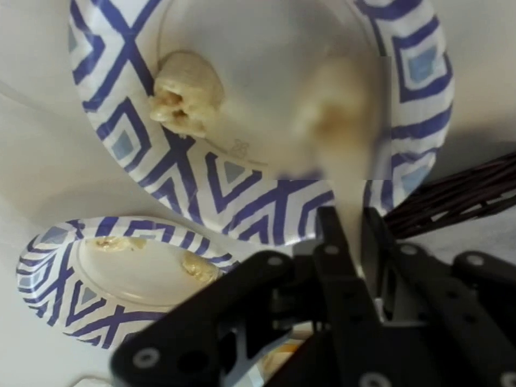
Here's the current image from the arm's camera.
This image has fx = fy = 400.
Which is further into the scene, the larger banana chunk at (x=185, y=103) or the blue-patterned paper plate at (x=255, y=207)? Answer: The blue-patterned paper plate
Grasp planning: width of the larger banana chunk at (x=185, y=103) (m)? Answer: Approximately 0.031m
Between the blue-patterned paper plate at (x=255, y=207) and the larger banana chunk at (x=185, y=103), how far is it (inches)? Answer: Approximately 2.5in
